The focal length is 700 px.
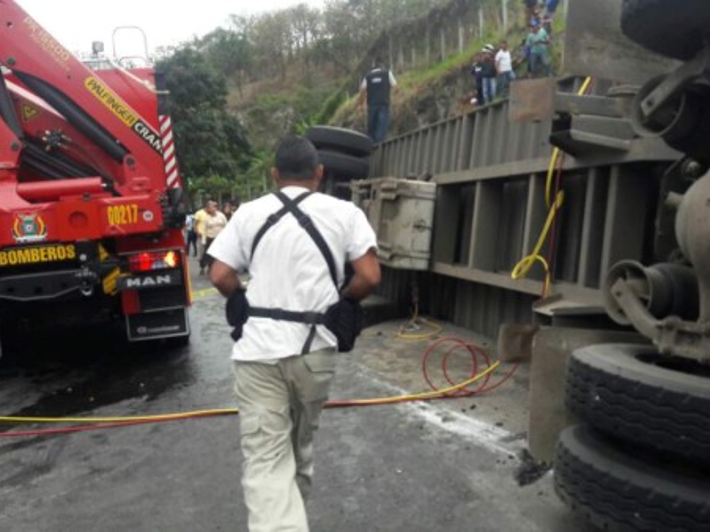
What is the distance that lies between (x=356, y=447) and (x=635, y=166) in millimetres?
2507

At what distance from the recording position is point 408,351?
6614mm

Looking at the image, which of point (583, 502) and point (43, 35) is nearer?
point (583, 502)

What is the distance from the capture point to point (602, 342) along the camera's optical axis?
333 centimetres

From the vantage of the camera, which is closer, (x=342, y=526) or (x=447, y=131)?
(x=342, y=526)

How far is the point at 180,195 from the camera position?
6577 mm

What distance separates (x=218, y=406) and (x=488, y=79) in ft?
28.9

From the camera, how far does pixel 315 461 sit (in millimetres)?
3977

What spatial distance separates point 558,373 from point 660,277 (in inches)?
30.8

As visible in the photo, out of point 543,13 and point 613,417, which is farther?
point 543,13

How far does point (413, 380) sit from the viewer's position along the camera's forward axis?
5559mm

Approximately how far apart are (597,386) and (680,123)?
109 centimetres

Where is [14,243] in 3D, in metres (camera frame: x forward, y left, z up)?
(5.63, 2.73, 0.18)

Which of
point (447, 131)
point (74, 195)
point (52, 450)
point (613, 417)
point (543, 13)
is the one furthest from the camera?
point (543, 13)

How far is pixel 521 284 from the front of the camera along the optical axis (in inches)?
223

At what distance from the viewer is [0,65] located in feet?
19.7

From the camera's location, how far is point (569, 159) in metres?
5.03

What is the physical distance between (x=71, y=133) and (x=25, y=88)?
546 millimetres

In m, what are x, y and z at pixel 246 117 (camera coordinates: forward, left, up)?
(51.63, 7.98, 10.92)

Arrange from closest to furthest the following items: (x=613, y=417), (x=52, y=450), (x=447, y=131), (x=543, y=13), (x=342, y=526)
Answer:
(x=613, y=417) < (x=342, y=526) < (x=52, y=450) < (x=447, y=131) < (x=543, y=13)

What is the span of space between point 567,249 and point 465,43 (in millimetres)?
19276

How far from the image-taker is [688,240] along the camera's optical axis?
252cm

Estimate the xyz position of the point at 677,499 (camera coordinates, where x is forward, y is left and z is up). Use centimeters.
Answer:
(230, -105, -76)
